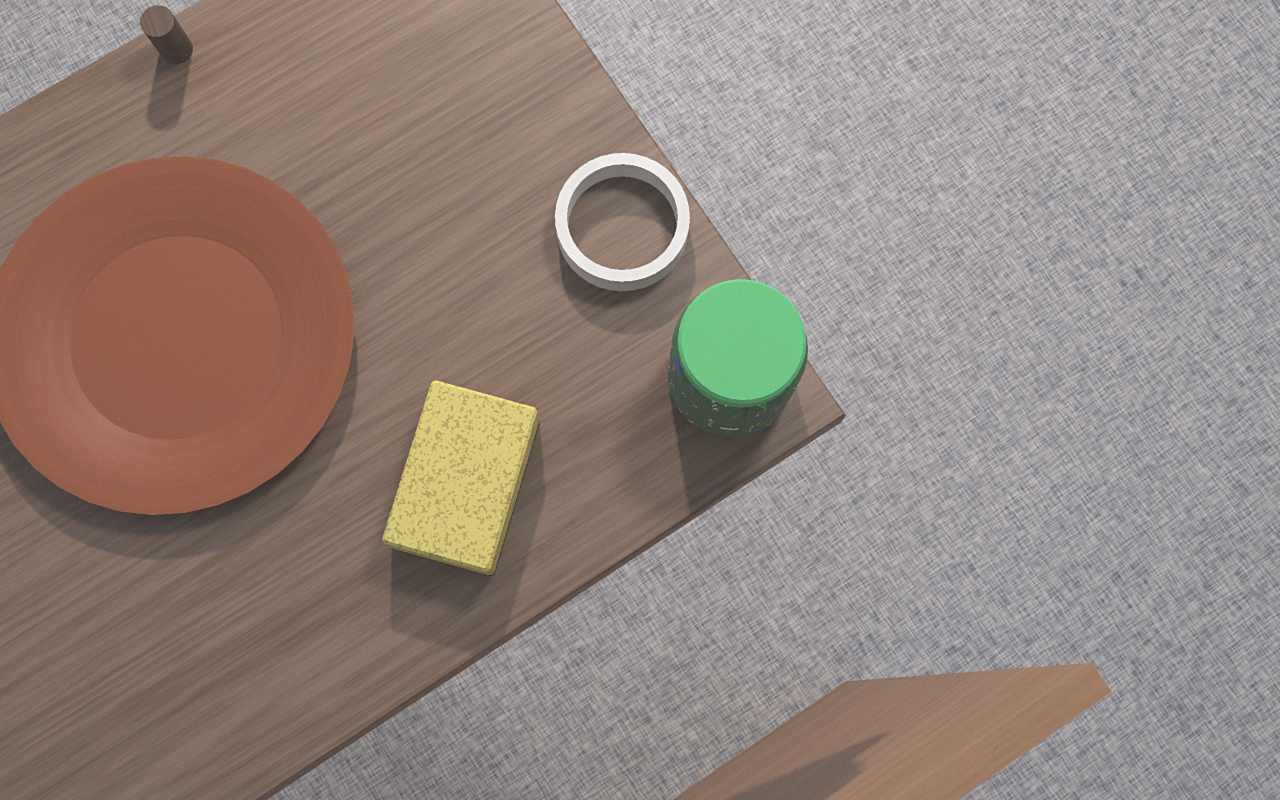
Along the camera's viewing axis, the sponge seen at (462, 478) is 36.4 inches out.
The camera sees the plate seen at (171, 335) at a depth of 38.5 inches.
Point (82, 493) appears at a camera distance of 37.0 inches.
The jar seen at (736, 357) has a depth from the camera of 34.5 inches.
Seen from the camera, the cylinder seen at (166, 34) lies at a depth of 38.6 inches.
